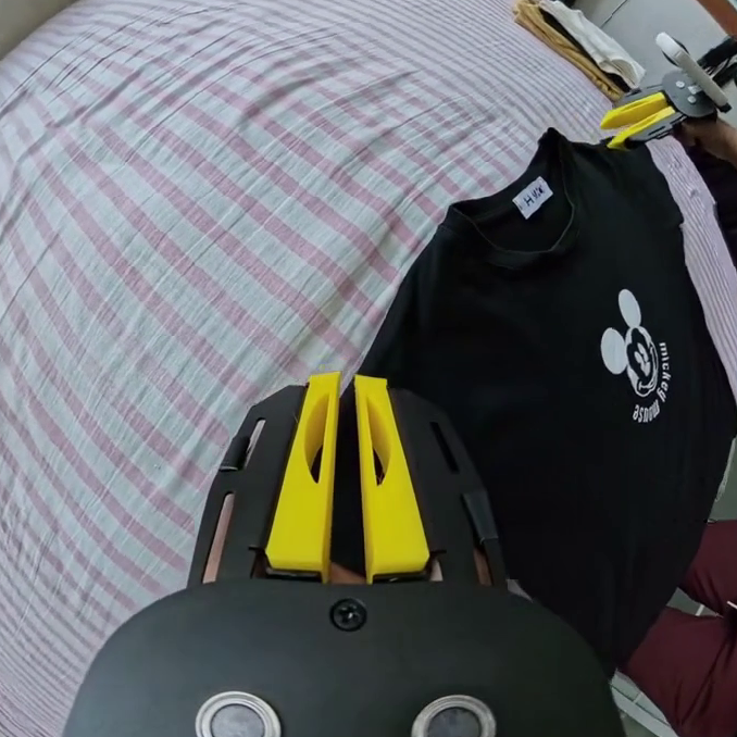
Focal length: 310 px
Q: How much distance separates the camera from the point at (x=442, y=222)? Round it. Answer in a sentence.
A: The point at (x=442, y=222) has a depth from the camera of 28 centimeters.
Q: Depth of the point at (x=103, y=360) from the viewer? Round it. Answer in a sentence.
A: In camera coordinates, the point at (x=103, y=360) has a depth of 22 centimeters.
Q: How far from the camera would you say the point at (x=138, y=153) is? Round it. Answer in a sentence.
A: From where the picture was taken, the point at (x=138, y=153) is about 23 centimeters away.
